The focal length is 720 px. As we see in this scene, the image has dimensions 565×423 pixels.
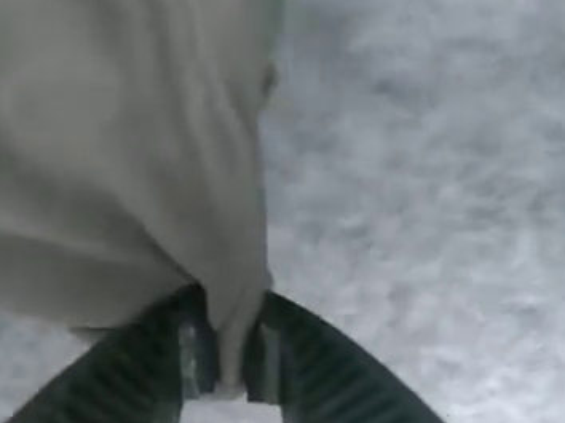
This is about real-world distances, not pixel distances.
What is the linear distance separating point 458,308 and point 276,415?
0.158 feet

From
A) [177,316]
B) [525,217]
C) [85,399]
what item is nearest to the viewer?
[85,399]

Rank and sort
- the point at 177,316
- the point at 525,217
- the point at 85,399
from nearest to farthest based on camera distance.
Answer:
the point at 85,399
the point at 177,316
the point at 525,217

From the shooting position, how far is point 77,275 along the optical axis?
0.141 meters

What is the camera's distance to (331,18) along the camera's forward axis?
13.0 cm

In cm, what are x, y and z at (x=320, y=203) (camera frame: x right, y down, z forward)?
(0.8, -0.2, 14.6)

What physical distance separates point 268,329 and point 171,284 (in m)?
0.027

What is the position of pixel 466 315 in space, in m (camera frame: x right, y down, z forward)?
(0.041, 0.023, 0.159)

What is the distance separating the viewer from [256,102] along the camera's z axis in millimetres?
129

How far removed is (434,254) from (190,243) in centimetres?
5.2

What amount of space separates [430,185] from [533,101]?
0.026 m

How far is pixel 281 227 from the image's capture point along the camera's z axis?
0.479ft

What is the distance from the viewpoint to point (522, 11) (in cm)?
13.2

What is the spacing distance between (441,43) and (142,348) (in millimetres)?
76

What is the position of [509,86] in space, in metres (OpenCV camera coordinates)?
(0.044, -0.024, 0.138)

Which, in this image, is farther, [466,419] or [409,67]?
[466,419]

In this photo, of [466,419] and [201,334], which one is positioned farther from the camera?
[466,419]

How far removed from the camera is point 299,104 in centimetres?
13.6

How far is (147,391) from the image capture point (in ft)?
0.342

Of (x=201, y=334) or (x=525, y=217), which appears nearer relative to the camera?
(x=201, y=334)

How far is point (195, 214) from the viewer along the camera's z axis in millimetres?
136

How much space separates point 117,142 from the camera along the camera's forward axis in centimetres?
13.1

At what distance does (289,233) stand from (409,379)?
4.7 cm
